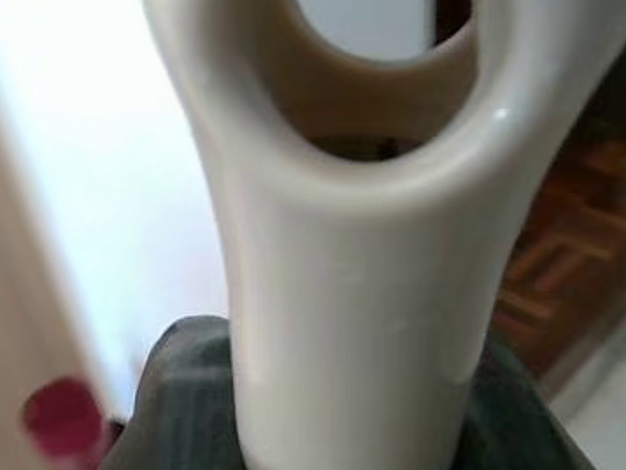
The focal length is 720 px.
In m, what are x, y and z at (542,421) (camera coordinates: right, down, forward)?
(0.022, 0.018, 0.069)

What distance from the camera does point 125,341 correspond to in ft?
2.558

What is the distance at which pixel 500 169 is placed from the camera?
0.067 m

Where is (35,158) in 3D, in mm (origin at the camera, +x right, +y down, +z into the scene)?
(-289, -79, 740)

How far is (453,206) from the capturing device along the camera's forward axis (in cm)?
6.5

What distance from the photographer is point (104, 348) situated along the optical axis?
0.841 meters

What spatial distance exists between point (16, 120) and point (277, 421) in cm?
75.1

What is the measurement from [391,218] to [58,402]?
738 mm

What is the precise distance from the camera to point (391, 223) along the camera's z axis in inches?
2.55

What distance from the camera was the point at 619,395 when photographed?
1.033 m

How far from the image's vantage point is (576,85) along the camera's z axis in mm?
71

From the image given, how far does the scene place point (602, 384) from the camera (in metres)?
1.060

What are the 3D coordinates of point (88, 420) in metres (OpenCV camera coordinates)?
(-0.236, 0.194, 0.724)

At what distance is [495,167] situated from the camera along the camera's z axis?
0.066 metres

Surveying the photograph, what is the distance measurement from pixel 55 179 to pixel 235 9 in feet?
2.351
